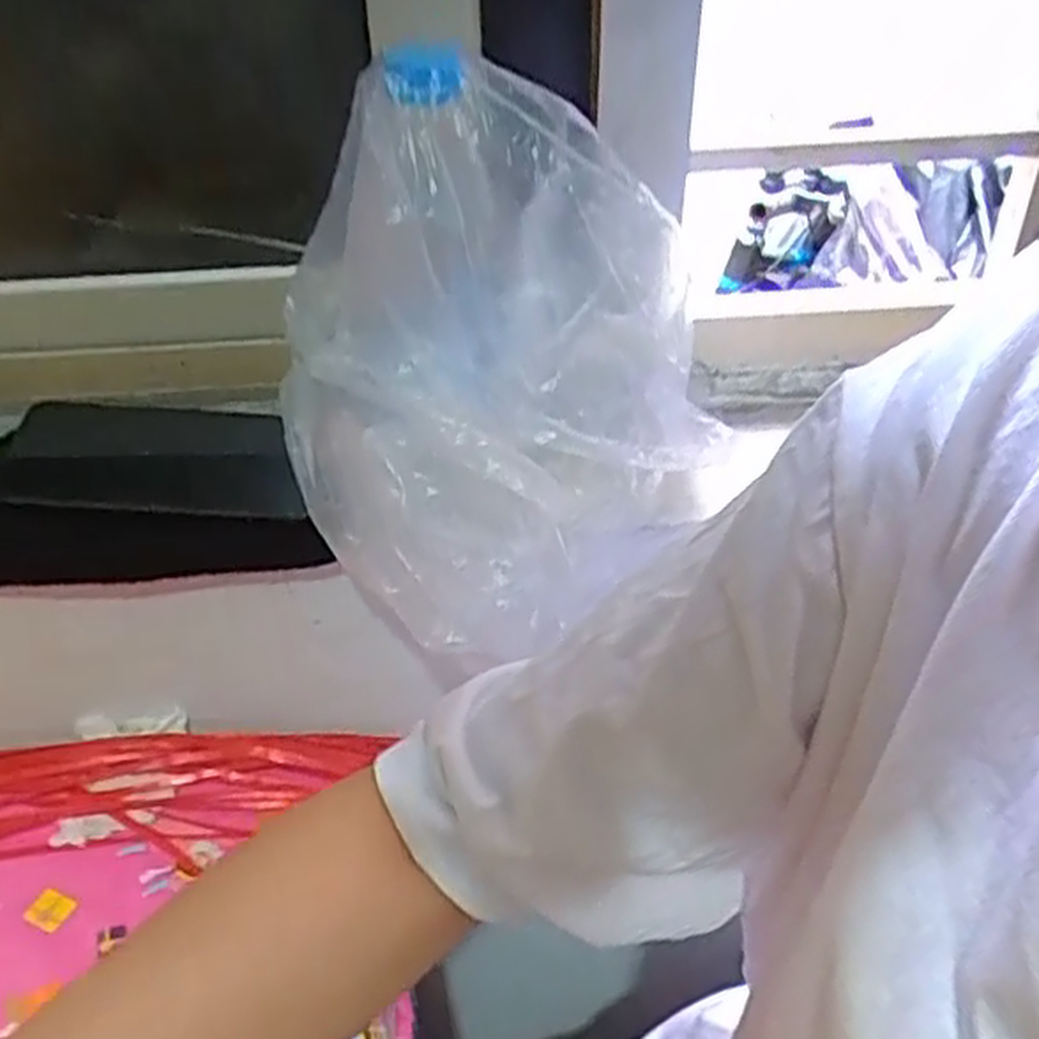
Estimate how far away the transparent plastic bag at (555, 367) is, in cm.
44.5
